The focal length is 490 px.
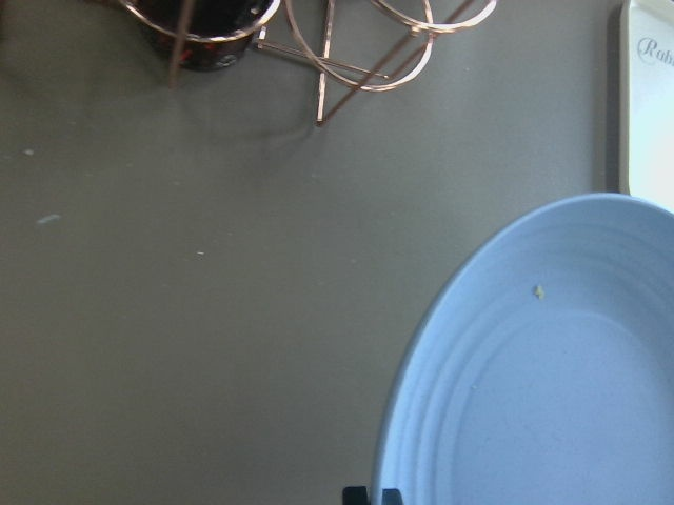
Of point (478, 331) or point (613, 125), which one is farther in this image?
point (613, 125)

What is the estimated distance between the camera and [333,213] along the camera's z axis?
12.03 inches

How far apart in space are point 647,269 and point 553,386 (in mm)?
70

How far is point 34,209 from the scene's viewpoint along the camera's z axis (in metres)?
0.24

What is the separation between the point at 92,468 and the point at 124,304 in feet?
0.27

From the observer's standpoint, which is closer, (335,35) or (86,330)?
(86,330)

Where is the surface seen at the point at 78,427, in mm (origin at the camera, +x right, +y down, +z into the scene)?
(-127, 84, 239)

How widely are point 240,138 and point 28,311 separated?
5.64 inches

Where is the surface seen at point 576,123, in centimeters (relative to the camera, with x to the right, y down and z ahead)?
(19.5, -10.7, 39.8)

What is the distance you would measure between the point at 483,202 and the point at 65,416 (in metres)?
0.29

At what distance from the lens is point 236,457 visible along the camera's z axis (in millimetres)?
266

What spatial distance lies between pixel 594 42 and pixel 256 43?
301mm

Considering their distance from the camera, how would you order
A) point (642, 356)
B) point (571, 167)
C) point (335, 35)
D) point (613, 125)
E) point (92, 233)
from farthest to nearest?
point (613, 125)
point (571, 167)
point (335, 35)
point (92, 233)
point (642, 356)

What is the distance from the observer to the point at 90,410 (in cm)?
24.2

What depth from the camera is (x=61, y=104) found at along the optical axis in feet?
0.83

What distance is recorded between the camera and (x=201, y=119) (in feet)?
0.92

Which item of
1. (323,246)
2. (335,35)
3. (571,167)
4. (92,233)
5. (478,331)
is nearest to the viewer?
(478,331)

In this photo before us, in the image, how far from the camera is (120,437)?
0.806ft

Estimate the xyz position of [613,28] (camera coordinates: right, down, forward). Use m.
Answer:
(0.244, -0.201, 0.431)

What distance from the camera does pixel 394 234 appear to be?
321 mm

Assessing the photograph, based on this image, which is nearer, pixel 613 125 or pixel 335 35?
pixel 335 35

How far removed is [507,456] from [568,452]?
3.1cm

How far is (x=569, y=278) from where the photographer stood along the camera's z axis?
0.21 m
